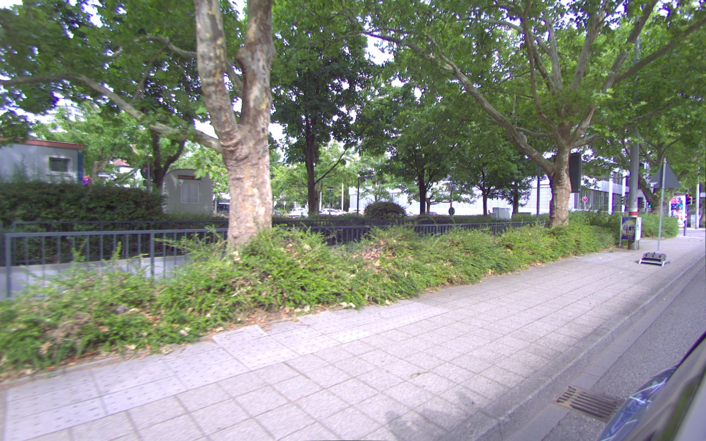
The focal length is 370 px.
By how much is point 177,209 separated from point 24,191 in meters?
3.58

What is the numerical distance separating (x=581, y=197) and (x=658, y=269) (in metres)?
49.7

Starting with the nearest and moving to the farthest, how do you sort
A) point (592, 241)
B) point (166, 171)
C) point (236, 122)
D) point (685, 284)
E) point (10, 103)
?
point (236, 122)
point (685, 284)
point (10, 103)
point (592, 241)
point (166, 171)

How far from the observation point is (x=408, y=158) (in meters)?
23.5

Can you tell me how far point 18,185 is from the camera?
854 cm

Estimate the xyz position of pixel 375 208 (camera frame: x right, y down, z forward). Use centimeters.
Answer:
(126, -36, 1711)

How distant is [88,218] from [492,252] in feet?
35.4

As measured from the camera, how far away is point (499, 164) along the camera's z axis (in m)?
23.8

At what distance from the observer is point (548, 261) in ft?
32.2

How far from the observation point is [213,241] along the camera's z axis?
495cm

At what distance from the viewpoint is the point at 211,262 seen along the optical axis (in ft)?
14.3

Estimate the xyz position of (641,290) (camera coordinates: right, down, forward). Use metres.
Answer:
(5.35, 1.30, 6.65)

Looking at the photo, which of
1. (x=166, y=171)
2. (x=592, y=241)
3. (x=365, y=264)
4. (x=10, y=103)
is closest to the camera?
(x=365, y=264)

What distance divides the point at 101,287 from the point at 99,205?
1.97 m

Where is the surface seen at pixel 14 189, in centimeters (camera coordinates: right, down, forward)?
(-776, -59, 848)

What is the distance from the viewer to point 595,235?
41.0 ft

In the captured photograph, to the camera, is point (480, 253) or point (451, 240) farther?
point (451, 240)

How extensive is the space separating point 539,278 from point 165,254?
31.3 feet

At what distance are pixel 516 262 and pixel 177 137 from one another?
24.2 feet

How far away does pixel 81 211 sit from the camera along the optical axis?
8.82m

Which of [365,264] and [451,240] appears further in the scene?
[451,240]

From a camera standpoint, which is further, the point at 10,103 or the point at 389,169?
the point at 389,169

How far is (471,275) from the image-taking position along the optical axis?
7.00 m
